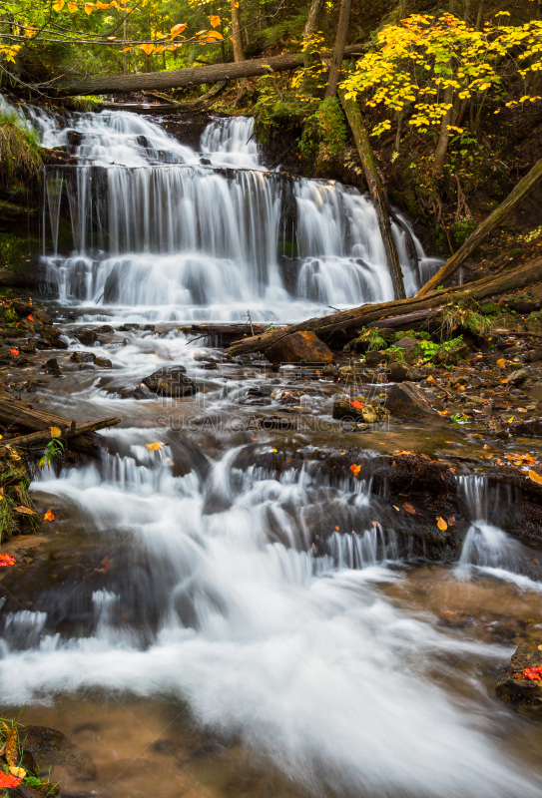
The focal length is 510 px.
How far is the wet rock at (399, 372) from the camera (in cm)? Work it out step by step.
Opposite edges: (386, 369), (410, 369)
Real size: about 35.3 cm
Size in pixels = 410 - 386 = 24 px
Distance from the camera = focal length * real size / size in pixels = 510 * 35.3 / 24 = 750.1 cm
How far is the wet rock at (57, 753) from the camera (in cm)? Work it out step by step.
Opposite edges: (18, 729), (95, 777)
Real size: about 41.2 cm
Size in pixels = sqrt((95 - 18)^2 + (777 - 729)^2) = 91 px
Distance from the camera = focal length * real size / size in pixels = 510 * 41.2 / 91 = 230.9 cm
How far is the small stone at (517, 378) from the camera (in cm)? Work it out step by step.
Opposite edges: (506, 383), (528, 371)
Real size: about 32.5 cm
Size in pixels = sqrt((528 - 506)^2 + (383 - 371)^2) = 25 px
Distance from the camera = focal length * real size / size in pixels = 510 * 32.5 / 25 = 663.0 cm
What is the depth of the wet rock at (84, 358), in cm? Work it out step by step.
Opposite edges: (69, 357), (95, 358)
Real size: about 39.5 cm
Size in pixels = sqrt((95 - 69)^2 + (358 - 357)^2) = 26 px
Distance from the camera = focal length * real size / size in pixels = 510 * 39.5 / 26 = 774.8 cm
